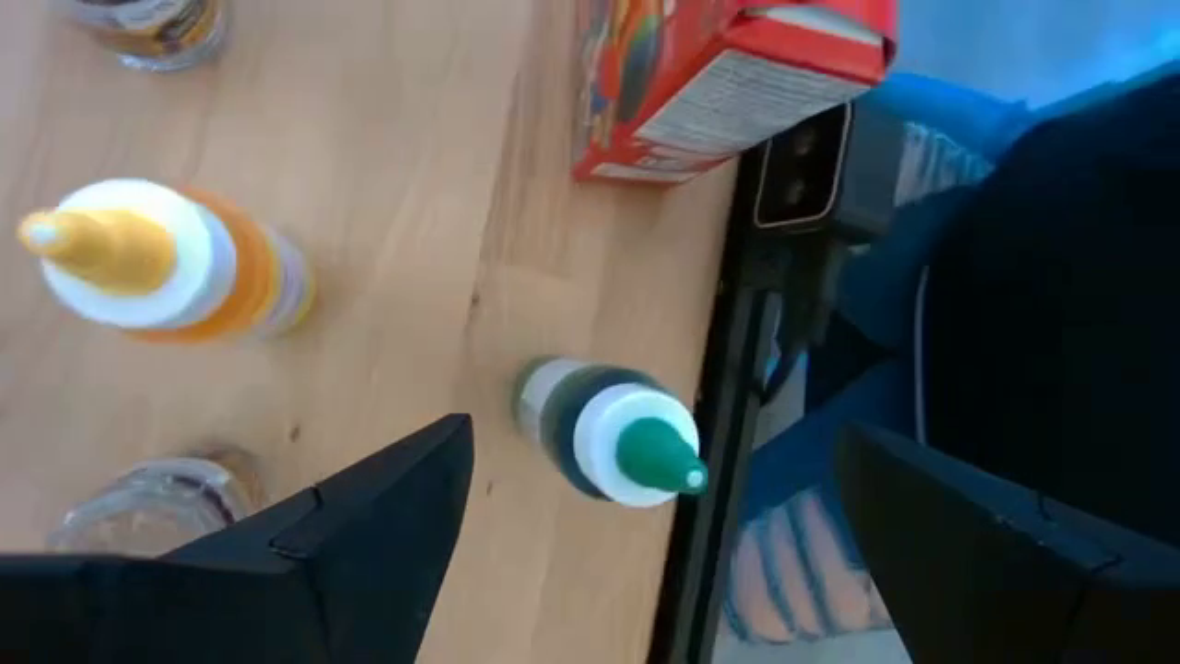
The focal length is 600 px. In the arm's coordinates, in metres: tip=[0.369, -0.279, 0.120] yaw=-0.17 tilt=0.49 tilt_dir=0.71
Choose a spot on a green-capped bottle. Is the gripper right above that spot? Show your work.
Green-capped bottle: at (609, 434)
Spot straight below the gripper: (599, 424)
Offset right in the image ≈ 0.001 m
Offset up in the image ≈ -0.002 m
Image right, in the arm's axes = (cos(yaw), sin(yaw)) = (cos(-0.17), sin(-0.17)) = (0.986, -0.169)
Image up, in the arm's axes = (-sin(yaw), cos(yaw)) = (0.169, 0.986)
Move = offset right · image right + offset up · image up = 0.001 · (0.986, -0.169) + (-0.002) · (0.169, 0.986) = (0.001, -0.002) m
Goal = tip + move = (0.369, -0.279) + (0.001, -0.002) = (0.370, -0.281) m
Distance to move = √(0.001² + (-0.002)²) = 0.002 m
Lined up (within 0.02 m)? 0.002 < 0.02, so yes
